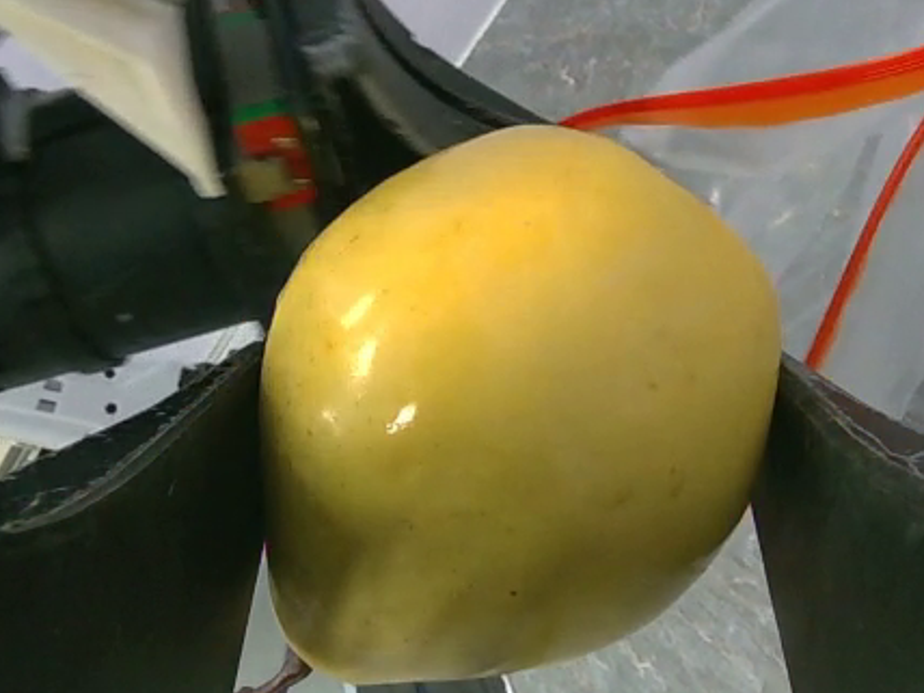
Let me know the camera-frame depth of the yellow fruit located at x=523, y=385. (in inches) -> 4.1
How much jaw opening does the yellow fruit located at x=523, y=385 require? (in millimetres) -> 73
